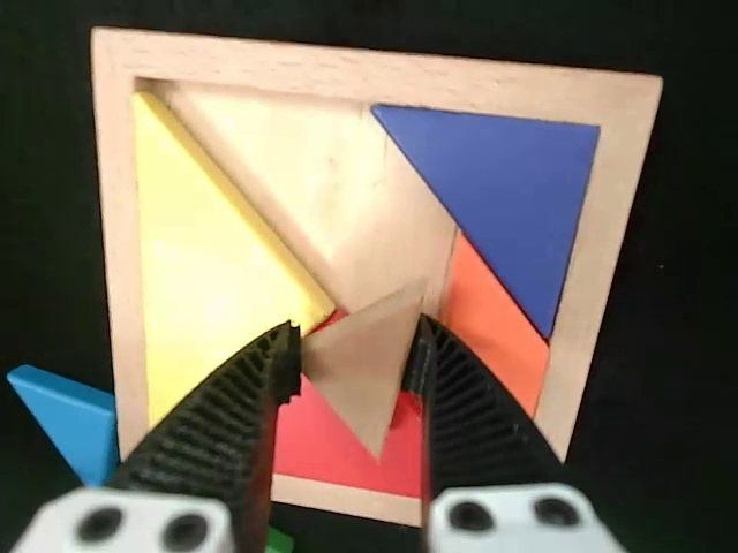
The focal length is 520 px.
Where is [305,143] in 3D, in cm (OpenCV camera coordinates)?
(-1.4, -3.0, 12.4)

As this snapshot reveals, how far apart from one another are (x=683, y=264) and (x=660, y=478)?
0.186ft

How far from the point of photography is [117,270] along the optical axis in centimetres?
13.5

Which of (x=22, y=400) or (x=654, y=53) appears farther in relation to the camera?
(x=22, y=400)

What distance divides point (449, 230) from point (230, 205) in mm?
53

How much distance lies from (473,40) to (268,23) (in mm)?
46

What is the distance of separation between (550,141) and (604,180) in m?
0.014

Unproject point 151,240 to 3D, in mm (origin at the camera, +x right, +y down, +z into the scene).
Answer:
(-53, -7, 133)

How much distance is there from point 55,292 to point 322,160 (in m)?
0.089

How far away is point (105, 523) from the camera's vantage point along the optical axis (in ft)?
0.240

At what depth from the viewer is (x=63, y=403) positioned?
14.9 cm

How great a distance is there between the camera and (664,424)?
0.129 metres

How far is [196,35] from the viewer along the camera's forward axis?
0.124 meters

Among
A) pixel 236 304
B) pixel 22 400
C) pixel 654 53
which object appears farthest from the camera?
pixel 22 400

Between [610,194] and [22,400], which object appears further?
[22,400]

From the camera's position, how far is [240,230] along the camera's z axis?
0.127m

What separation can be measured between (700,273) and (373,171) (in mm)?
77

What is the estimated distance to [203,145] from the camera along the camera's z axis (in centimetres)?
12.9

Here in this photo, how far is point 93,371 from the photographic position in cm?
15.7

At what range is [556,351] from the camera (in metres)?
0.123

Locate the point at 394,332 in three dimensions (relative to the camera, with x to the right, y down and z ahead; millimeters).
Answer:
(7, 14, 114)

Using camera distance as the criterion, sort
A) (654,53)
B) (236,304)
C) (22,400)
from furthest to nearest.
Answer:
(22,400), (236,304), (654,53)
